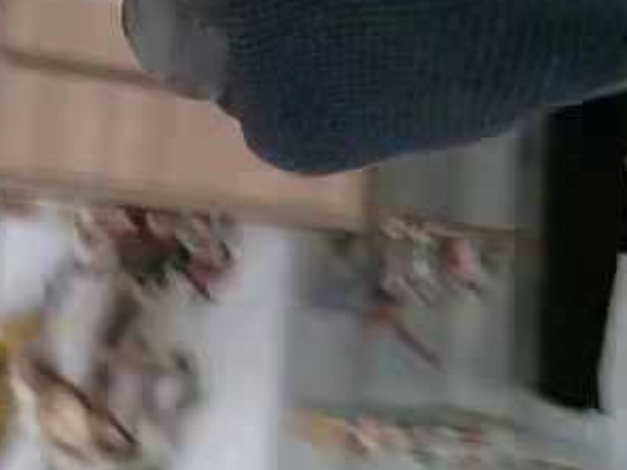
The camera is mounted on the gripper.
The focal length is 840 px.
Measured from the camera, point (x=418, y=28) is 0.064 m away.
Point (x=153, y=261) appears at a camera distance of 1.245 m.
From the lens, point (x=492, y=128) is about 0.074 m away.
Measured point to point, point (x=392, y=73) and point (x=492, y=128) are 0.012 m apart.
